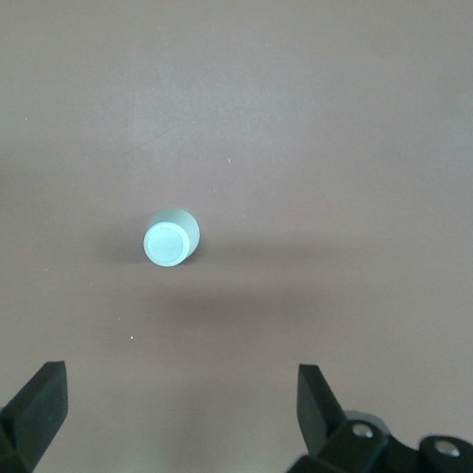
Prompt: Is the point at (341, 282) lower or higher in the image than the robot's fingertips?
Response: higher

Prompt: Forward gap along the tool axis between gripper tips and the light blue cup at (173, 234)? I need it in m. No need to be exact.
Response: 0.32 m

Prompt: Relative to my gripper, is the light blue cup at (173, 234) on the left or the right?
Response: left

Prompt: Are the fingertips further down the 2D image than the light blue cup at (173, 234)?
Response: yes

